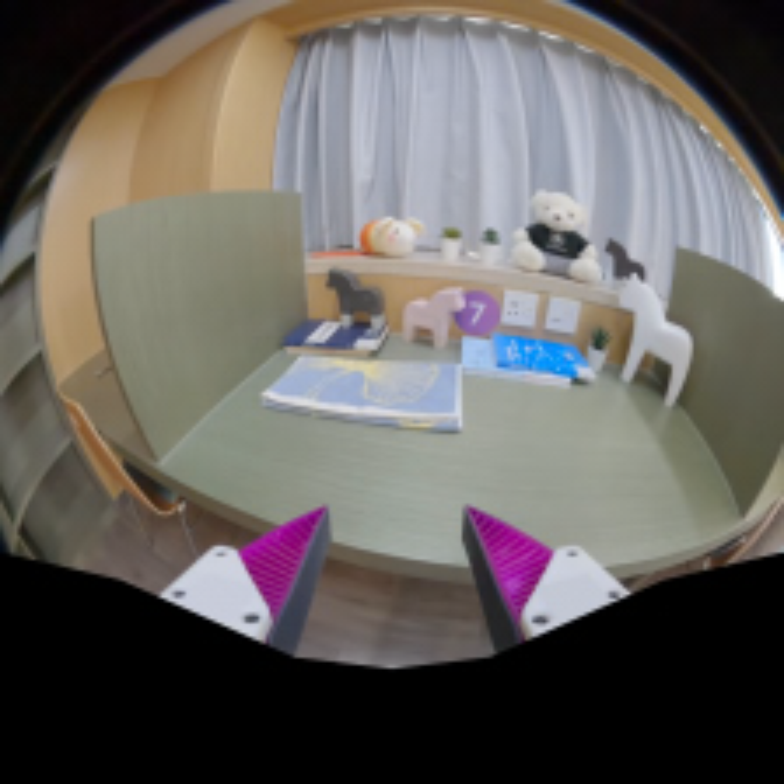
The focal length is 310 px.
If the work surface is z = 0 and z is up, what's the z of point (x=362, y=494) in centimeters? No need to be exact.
Its height is 0cm.

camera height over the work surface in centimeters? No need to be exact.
The camera is at 30cm.

